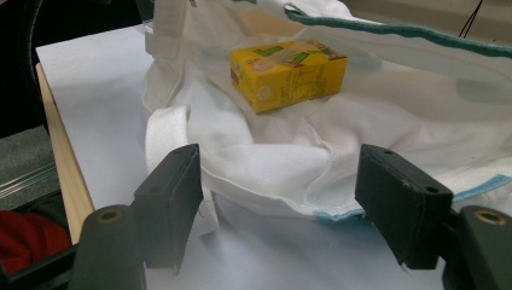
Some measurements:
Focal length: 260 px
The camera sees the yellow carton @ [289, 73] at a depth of 24 centimeters.
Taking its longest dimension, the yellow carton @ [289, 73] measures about 12 centimeters.
